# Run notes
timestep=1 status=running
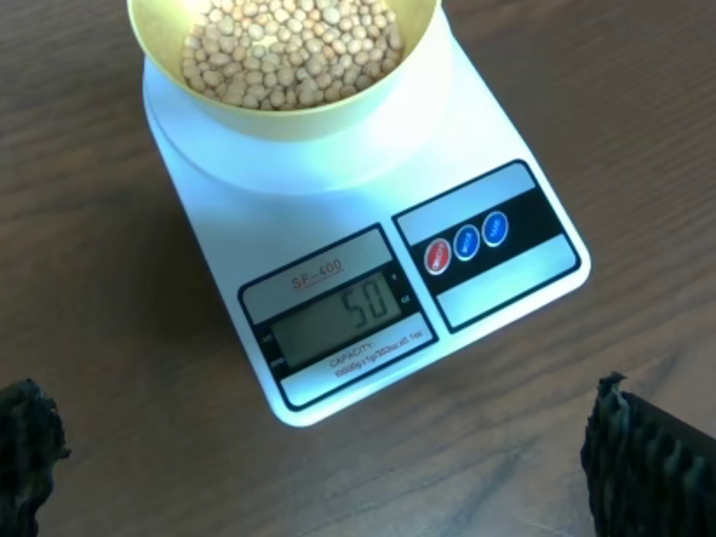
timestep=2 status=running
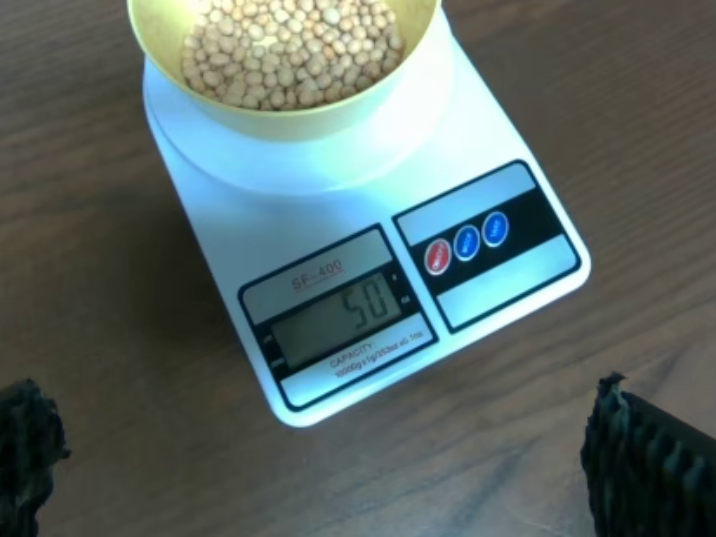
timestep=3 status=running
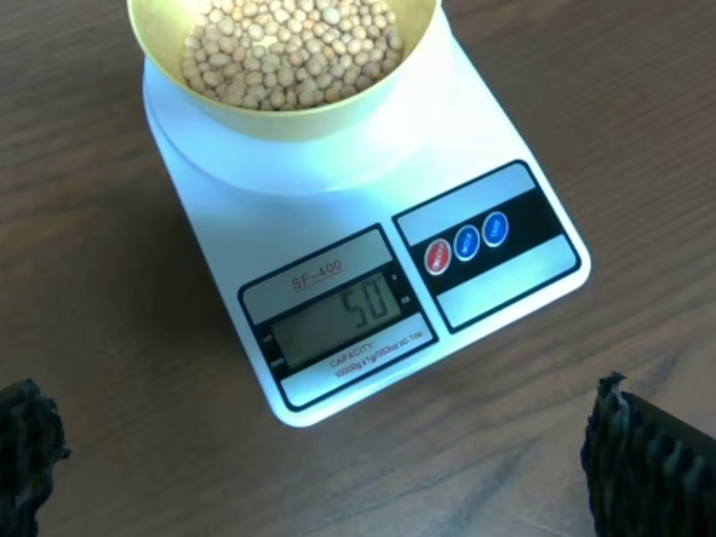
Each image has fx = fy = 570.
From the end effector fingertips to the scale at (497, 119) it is 0.202 m.
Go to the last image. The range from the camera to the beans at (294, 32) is 0.245 m.
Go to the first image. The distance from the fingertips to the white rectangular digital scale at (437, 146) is 0.181 m.
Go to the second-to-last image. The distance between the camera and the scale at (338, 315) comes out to 0.233 m.
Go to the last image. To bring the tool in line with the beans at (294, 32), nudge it left.
